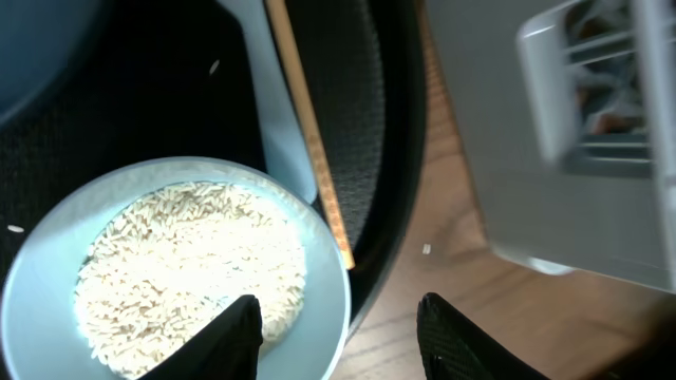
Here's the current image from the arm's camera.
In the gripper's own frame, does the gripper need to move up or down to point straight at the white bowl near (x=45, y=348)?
Shift down.

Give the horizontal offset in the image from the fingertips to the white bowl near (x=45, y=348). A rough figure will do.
Maybe 11 cm left.

